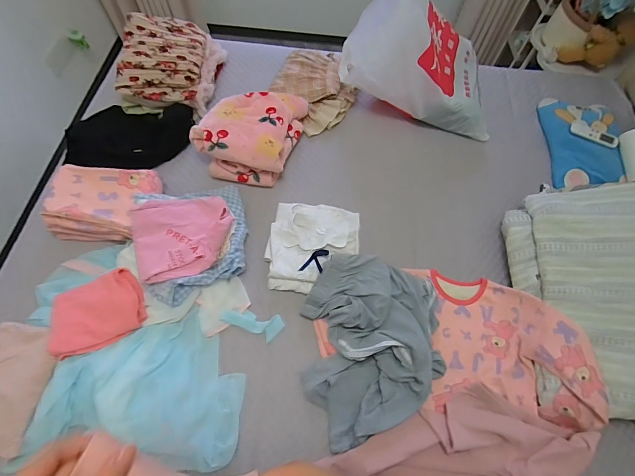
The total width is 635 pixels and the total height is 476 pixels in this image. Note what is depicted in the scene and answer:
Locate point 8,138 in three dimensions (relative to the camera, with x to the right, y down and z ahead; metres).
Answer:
(-1.345, -0.436, 1.516)

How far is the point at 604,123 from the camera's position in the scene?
1.086 metres

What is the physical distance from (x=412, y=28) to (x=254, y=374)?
0.982 meters

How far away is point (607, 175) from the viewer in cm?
103.8

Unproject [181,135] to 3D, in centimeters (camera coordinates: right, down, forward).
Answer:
(-42.7, -32.3, 106.8)

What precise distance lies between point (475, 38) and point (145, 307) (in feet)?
6.467

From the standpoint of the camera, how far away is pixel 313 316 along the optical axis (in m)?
0.849

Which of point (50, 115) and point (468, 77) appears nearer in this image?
point (468, 77)

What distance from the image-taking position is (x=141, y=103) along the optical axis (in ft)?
3.535

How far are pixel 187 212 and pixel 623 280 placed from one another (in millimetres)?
1090

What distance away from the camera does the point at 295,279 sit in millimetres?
869

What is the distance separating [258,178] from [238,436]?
0.658 m

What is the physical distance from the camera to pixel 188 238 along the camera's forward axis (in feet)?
2.945

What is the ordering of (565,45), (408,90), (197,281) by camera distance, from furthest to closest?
1. (565,45)
2. (408,90)
3. (197,281)

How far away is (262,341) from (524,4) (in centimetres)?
196.2

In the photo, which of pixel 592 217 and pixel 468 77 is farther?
pixel 468 77

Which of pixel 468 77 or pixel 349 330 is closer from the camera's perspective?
pixel 349 330

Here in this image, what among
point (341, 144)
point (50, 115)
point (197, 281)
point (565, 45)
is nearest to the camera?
point (197, 281)

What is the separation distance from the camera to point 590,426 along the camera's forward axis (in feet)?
2.403

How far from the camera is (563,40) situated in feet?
4.363

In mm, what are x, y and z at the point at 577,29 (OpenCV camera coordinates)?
(1046, -839, 1279)

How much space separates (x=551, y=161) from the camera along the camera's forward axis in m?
1.093

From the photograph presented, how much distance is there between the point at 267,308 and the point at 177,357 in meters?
0.232
